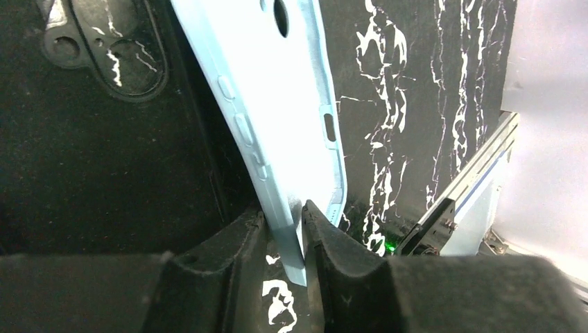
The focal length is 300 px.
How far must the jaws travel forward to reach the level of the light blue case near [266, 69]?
1.3 inches
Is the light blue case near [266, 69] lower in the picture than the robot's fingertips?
no
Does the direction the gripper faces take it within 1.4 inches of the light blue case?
no
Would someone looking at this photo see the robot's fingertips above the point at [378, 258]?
yes
